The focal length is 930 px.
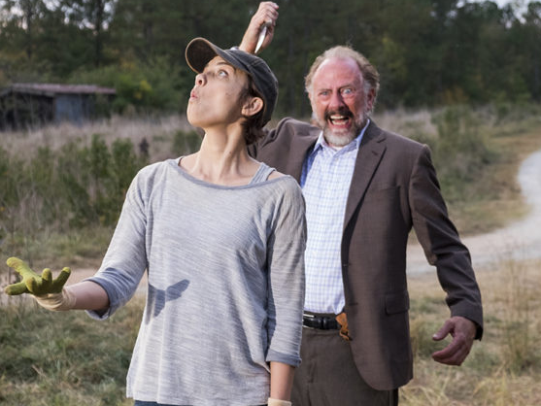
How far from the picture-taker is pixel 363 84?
3.29 meters

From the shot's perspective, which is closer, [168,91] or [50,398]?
[50,398]

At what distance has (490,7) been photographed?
73961 millimetres

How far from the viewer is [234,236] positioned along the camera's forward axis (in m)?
2.05

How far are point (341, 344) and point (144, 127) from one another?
24150 millimetres

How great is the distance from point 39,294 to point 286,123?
185cm

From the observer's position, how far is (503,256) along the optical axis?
12682mm

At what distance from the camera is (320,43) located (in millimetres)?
42923

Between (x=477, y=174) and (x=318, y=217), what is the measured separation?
784 inches

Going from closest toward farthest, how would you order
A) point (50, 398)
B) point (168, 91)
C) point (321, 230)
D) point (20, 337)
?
point (321, 230) → point (50, 398) → point (20, 337) → point (168, 91)

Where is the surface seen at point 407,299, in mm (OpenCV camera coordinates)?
(481, 339, 3252)

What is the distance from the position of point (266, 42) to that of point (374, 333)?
996mm

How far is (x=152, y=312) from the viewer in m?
2.10

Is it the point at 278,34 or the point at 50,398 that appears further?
the point at 278,34

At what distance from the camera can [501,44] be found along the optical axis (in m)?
64.3

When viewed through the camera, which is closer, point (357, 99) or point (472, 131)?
point (357, 99)

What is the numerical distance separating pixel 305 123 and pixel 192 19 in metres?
35.7

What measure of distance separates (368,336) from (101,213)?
1077cm

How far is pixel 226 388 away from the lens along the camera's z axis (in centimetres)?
203

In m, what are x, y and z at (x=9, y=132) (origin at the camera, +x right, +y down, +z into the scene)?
(-7.18, -1.94, 25.75)

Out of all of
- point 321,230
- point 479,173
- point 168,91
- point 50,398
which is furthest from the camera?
point 168,91

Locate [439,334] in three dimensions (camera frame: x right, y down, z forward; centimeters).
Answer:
(55, 43, 301)

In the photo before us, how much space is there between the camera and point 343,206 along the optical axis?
126 inches
